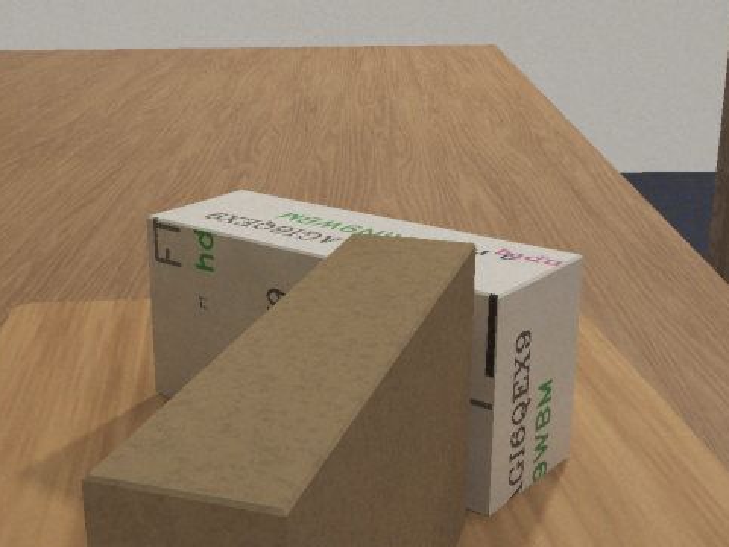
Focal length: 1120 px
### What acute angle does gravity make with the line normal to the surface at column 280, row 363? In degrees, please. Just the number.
0

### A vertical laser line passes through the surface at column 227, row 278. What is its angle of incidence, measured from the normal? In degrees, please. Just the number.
90

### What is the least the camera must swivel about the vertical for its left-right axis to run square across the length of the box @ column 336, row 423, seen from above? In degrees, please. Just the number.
16

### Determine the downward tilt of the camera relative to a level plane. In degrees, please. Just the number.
18

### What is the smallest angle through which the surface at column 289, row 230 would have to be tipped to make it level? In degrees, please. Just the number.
0

